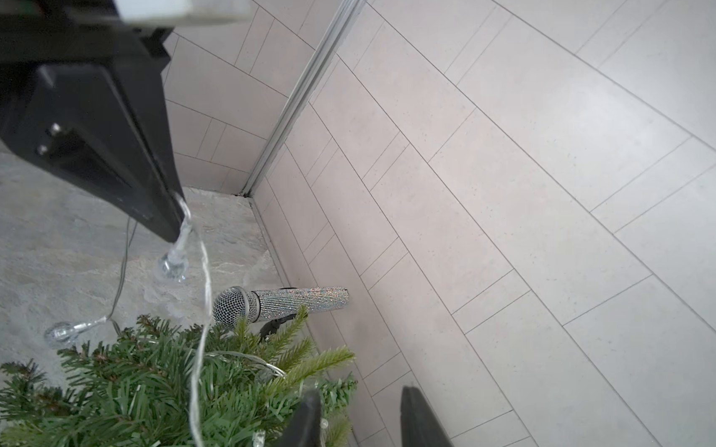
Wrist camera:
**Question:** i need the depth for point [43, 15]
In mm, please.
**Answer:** 118 mm.

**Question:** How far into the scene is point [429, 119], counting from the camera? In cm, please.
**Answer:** Estimated at 55 cm.

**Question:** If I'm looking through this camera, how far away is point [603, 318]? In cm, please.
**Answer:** Estimated at 37 cm.

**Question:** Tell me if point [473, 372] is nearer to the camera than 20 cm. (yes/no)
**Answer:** No

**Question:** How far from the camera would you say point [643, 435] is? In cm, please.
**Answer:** That's 34 cm.

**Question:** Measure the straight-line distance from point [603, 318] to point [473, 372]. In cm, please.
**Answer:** About 20 cm apart.

